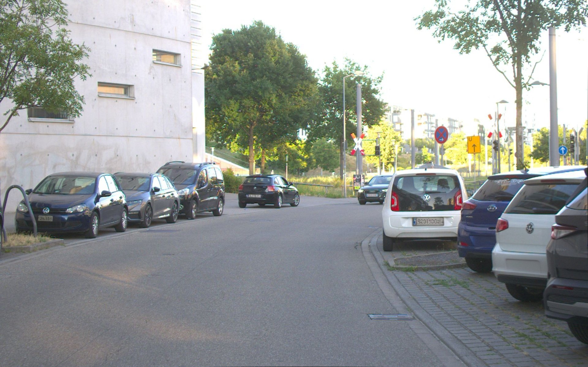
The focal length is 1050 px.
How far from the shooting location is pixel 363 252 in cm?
1949

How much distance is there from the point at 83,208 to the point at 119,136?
1647 cm

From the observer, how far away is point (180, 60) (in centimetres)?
4341

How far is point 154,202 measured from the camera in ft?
91.3

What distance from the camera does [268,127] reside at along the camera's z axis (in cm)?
7023

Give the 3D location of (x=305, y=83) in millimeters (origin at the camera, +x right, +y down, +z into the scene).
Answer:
(886, -6142, 67021)

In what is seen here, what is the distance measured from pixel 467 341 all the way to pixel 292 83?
57159 mm

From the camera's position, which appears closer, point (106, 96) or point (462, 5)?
point (462, 5)

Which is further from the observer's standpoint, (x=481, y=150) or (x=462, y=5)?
(x=481, y=150)

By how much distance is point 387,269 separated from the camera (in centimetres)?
1664

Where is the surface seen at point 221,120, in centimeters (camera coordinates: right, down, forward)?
(-444, -372, 6600)

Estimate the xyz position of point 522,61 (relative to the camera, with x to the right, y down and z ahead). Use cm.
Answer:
(377, -192, 1715)

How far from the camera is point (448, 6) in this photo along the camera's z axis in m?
17.8

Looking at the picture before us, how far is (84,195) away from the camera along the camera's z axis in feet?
77.1

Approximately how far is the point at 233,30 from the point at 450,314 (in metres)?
57.6

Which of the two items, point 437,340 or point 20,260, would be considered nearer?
point 437,340

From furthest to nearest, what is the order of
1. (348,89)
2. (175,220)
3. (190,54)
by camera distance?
(348,89), (190,54), (175,220)

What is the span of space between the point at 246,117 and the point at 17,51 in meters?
46.5

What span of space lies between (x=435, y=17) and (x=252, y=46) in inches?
1932

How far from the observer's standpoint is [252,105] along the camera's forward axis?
66.2m

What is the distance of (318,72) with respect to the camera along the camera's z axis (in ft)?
224

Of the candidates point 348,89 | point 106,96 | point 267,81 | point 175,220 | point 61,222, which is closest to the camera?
point 61,222

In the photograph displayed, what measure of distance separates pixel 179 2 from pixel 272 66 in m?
23.1
